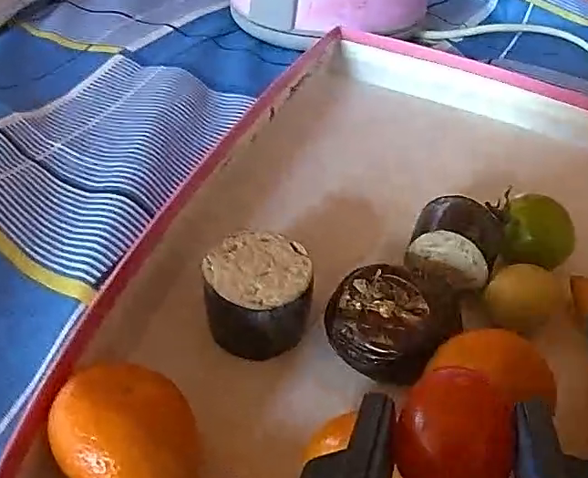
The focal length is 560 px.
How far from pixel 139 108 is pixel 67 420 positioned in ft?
0.654

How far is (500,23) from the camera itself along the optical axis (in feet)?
1.422

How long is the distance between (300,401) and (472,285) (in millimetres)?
72

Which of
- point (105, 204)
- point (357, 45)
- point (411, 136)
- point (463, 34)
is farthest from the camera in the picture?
point (463, 34)

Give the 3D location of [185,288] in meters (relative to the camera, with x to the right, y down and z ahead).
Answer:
(-0.038, 0.017, 0.192)

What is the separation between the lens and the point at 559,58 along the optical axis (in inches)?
15.06

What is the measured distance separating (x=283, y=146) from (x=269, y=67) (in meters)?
0.098

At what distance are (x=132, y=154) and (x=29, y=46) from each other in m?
0.184

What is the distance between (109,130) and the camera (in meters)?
0.275

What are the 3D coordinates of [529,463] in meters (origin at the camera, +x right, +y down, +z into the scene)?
(0.040, 0.040, 0.087)

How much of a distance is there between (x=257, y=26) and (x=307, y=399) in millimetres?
265

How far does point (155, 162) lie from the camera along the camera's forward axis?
0.822 feet

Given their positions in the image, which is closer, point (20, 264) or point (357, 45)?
point (20, 264)

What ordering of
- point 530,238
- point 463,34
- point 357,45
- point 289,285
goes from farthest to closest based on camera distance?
point 463,34 > point 357,45 > point 530,238 > point 289,285

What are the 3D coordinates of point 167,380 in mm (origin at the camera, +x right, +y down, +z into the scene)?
(-34, 36, 141)

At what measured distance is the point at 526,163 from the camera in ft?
0.895

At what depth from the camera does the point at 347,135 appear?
10.90 inches

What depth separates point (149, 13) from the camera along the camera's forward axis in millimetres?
388

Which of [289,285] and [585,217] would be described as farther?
[585,217]

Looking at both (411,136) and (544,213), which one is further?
(411,136)

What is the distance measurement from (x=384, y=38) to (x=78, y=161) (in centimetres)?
17.9

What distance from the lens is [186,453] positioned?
0.131 metres

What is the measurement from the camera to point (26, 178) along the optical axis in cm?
24.1
